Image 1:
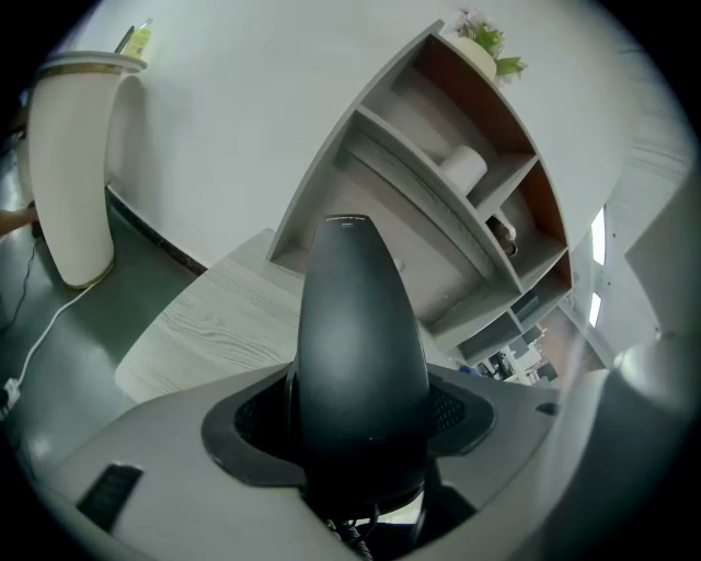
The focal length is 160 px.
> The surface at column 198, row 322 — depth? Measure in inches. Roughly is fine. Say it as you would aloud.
seven inches
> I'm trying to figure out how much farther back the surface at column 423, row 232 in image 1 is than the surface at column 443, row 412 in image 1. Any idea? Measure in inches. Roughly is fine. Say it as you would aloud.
fourteen inches
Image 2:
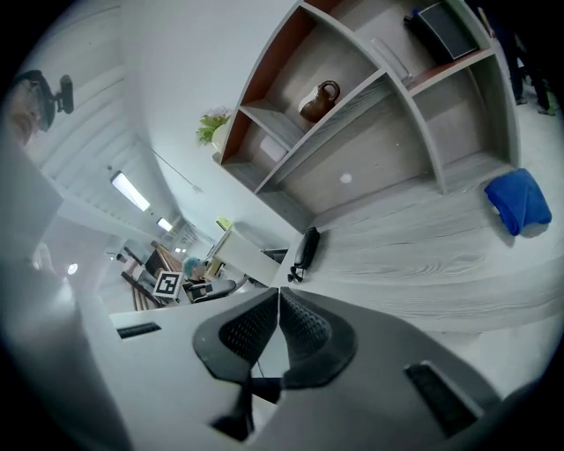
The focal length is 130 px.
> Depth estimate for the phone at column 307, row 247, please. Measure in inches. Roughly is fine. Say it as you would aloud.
twenty inches
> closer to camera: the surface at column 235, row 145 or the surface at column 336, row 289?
the surface at column 336, row 289
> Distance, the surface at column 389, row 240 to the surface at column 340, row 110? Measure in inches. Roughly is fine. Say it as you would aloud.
fourteen inches
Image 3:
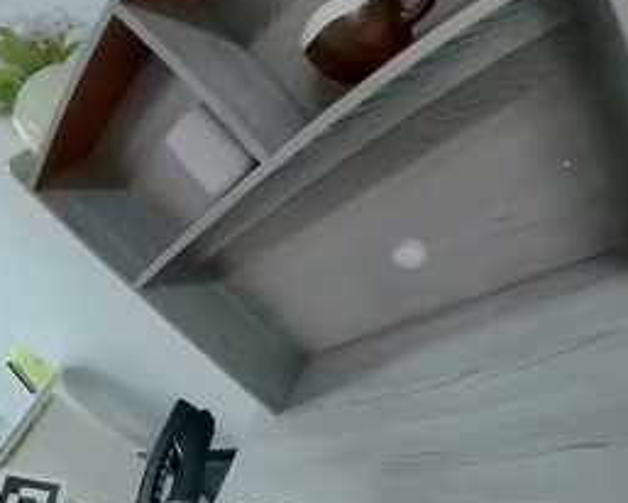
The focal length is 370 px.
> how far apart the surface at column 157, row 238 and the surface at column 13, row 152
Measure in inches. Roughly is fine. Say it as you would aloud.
eighteen inches
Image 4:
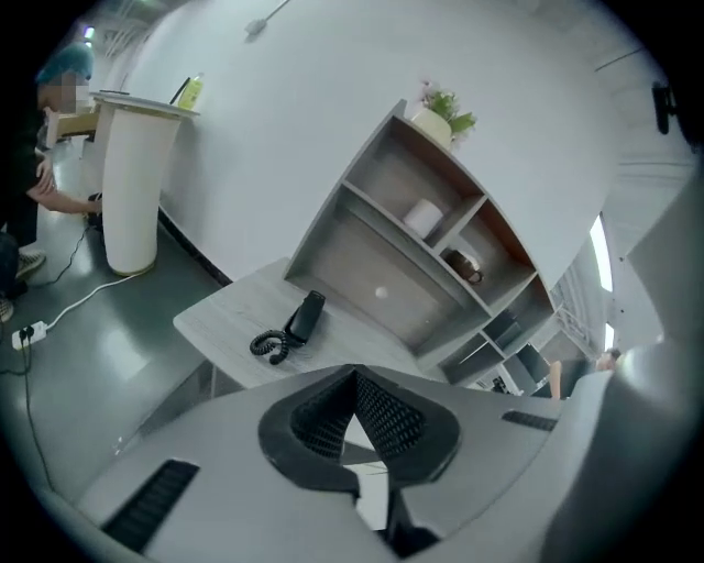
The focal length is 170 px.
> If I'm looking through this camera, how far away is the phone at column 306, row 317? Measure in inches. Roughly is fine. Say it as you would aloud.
fourteen inches
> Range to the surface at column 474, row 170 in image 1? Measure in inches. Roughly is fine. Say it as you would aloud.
nine inches
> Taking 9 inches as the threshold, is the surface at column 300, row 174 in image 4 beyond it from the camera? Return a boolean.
true
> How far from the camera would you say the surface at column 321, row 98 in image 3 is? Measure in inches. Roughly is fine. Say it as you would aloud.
seventeen inches
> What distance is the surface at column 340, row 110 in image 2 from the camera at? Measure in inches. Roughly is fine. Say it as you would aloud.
nine inches
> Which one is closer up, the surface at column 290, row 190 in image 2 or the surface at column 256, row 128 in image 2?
the surface at column 256, row 128 in image 2
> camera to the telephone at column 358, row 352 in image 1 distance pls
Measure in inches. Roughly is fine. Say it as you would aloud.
three inches
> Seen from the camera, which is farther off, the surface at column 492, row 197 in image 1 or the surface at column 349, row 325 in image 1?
the surface at column 492, row 197 in image 1
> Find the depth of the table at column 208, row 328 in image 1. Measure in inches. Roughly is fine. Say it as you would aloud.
seven inches
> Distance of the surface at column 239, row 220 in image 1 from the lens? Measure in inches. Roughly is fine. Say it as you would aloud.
eighteen inches
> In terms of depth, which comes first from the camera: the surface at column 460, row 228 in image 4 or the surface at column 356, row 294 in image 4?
the surface at column 460, row 228 in image 4
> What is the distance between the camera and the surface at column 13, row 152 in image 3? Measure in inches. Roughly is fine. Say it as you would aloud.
twenty-six inches
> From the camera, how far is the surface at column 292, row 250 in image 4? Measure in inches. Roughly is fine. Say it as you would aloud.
twenty-five inches
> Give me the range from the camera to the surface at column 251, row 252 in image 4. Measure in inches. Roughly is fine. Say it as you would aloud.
twenty-seven inches
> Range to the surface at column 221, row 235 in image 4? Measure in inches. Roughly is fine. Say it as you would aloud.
twenty-seven inches
